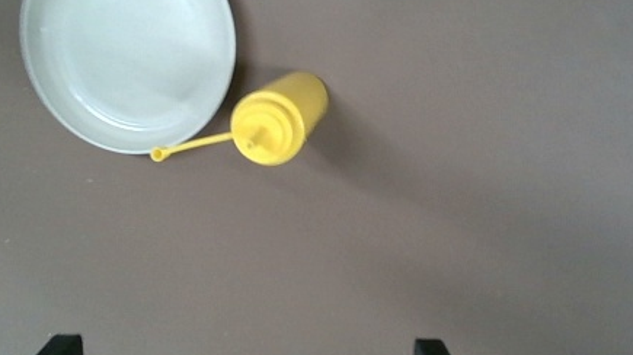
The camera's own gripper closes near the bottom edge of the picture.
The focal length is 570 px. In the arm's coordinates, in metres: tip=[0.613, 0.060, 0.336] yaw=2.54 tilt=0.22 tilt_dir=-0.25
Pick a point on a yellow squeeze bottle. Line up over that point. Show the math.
Yellow squeeze bottle: at (275, 118)
Going straight down, the gripper lands at: (354, 142)
Offset right in the picture ~ -0.036 m
Offset up in the picture ~ 0.041 m
Picture right, in the arm's axes = (cos(yaw), sin(yaw)) = (cos(2.54), sin(2.54)) = (-0.824, 0.566)
Picture up, in the arm's axes = (-sin(yaw), cos(yaw)) = (-0.566, -0.824)
Move = offset right * picture right + offset up * picture up = -0.036 * (-0.824, 0.566) + 0.041 * (-0.566, -0.824) = (0.006, -0.054) m
Goal = tip + move = (0.613, 0.060) + (0.006, -0.054) = (0.619, 0.006) m
Length of the move = sqrt(0.006**2 + (-0.054)**2) = 0.054 m
Already lined up (within 0.02 m)? 0.054 >= 0.02, so no
